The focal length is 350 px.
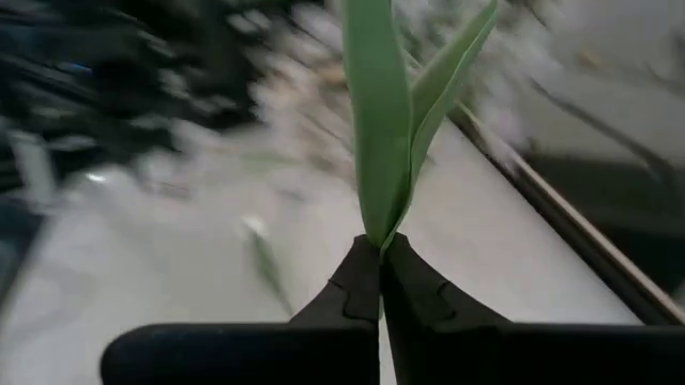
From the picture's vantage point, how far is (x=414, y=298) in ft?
0.221

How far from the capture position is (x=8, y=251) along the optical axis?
53.5 centimetres

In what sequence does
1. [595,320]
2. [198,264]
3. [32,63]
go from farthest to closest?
1. [32,63]
2. [198,264]
3. [595,320]

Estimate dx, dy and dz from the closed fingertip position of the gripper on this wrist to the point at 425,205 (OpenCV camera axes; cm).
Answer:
(10.0, -0.2, 38.0)

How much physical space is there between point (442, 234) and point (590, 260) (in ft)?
0.544

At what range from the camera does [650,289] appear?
354 millimetres

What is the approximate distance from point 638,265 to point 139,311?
23.60 inches

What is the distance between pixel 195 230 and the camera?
512mm

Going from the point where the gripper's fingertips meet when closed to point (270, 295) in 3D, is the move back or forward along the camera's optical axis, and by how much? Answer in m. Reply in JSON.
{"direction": "forward", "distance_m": 0.310}

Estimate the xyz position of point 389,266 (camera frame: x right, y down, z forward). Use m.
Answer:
(0.010, 0.018, 0.084)

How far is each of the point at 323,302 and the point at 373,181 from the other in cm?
4.6

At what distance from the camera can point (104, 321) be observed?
1.393ft

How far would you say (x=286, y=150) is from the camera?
621 mm

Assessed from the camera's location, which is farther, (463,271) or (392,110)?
(463,271)

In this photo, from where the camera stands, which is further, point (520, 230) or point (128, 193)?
point (128, 193)

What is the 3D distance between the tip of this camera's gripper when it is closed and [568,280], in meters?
0.368

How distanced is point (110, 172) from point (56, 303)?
278mm

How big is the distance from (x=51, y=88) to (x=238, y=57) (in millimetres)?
314

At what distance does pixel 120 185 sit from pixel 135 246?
0.173 m

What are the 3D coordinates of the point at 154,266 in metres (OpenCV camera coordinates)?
(-0.267, 0.101, 0.474)

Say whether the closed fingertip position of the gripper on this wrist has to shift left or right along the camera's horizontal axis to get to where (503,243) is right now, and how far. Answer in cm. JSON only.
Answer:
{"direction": "right", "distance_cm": 18.3}

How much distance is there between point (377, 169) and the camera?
10.1 cm

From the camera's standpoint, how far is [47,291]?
0.469 metres

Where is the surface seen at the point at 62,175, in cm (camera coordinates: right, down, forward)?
(-55.2, -3.5, 66.1)

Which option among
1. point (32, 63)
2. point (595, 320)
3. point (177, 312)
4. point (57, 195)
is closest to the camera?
point (595, 320)

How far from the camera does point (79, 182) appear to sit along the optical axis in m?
0.642

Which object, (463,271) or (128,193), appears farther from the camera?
(128,193)
